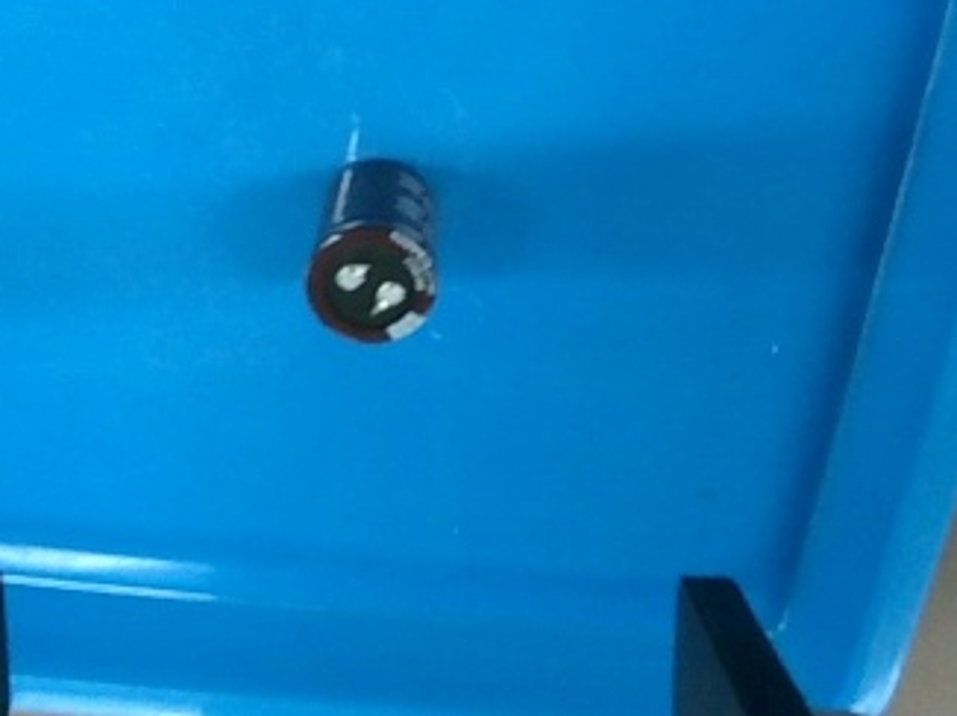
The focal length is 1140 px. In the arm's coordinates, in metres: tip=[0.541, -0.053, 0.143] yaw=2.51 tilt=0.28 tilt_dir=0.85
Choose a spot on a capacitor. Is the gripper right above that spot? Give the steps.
Capacitor: at (374, 262)
Spot straight below the gripper: (376, 317)
Offset right in the picture ≈ 0.000 m
Offset up in the picture ≈ 0.014 m
Picture right, in the arm's axes = (cos(yaw), sin(yaw)) = (cos(2.51), sin(2.51)) = (-0.807, 0.590)
Picture up, in the arm's axes = (-sin(yaw), cos(yaw)) = (-0.590, -0.807)
Move = offset right · picture right + offset up · picture up = 0.000 · (-0.807, 0.590) + 0.014 · (-0.590, -0.807) = (-0.008, -0.011) m
Target = tip + move = (0.541, -0.053) + (-0.008, -0.011) = (0.533, -0.064) m
Distance to move = √((-0.008)² + (-0.011)²) = 0.014 m
Lined up (within 0.02 m)? 0.014 < 0.02, so yes
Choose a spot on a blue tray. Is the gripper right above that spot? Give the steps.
Blue tray: at (22, 63)
Spot straight below the gripper: (376, 317)
Offset right in the picture ≈ -0.091 m
Offset up in the picture ≈ 0.050 m
Picture right, in the arm's axes = (cos(yaw), sin(yaw)) = (cos(2.51), sin(2.51)) = (-0.807, 0.590)
Picture up, in the arm's axes = (-sin(yaw), cos(yaw)) = (-0.590, -0.807)
Move = offset right · picture right + offset up · picture up = -0.091 · (-0.807, 0.590) + 0.050 · (-0.590, -0.807) = (0.044, -0.094) m
Target = tip + move = (0.541, -0.053) + (0.044, -0.094) = (0.585, -0.147) m
Distance to move = √(0.044² + (-0.094)²) = 0.104 m
Lined up (within 0.02 m)? 0.104 ≥ 0.02, so no
